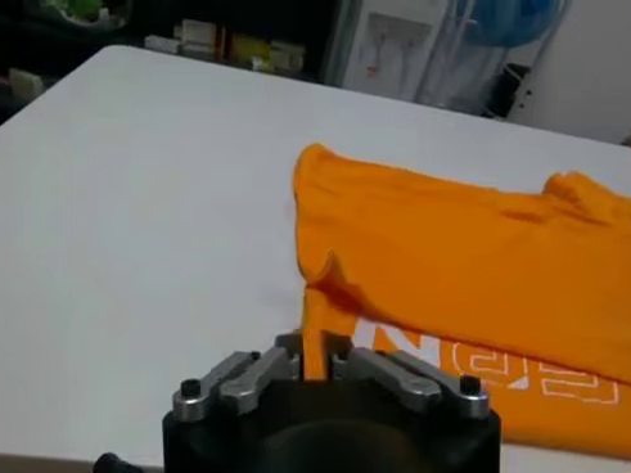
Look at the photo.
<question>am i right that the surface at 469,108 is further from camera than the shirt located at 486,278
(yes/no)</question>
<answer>Yes.</answer>
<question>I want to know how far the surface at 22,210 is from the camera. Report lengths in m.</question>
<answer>I'd say 0.311 meters.</answer>
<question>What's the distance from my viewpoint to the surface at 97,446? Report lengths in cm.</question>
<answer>About 19.5 centimeters from the camera.</answer>
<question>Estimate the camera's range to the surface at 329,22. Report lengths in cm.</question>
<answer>About 178.8 centimeters from the camera.</answer>
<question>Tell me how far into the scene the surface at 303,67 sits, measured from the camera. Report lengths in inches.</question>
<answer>About 72.9 inches from the camera.</answer>
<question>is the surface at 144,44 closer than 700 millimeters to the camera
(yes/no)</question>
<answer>No.</answer>
